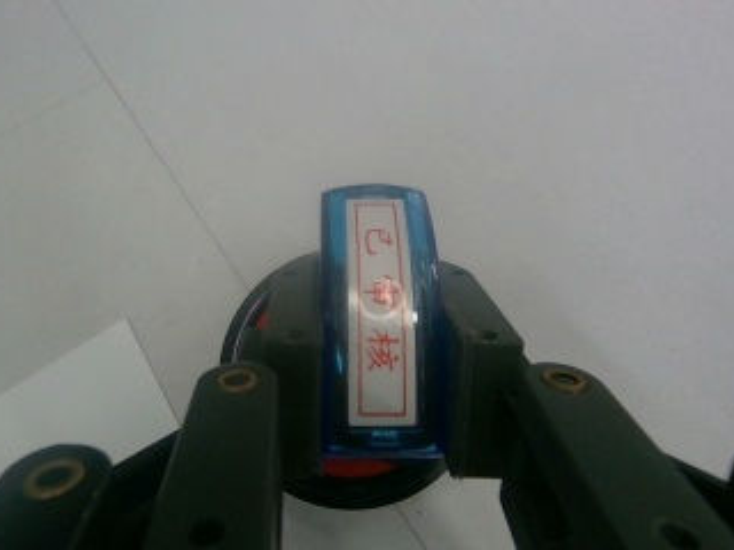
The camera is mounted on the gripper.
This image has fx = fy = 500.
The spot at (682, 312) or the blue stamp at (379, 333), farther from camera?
The spot at (682, 312).

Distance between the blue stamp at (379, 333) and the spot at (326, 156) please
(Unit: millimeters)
About 103 mm.

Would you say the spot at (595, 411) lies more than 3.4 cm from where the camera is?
Yes.

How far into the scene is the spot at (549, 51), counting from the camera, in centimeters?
About 19.0 cm.

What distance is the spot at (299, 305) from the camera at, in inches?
About 3.4 in.

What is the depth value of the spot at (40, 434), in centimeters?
About 13.5 cm.

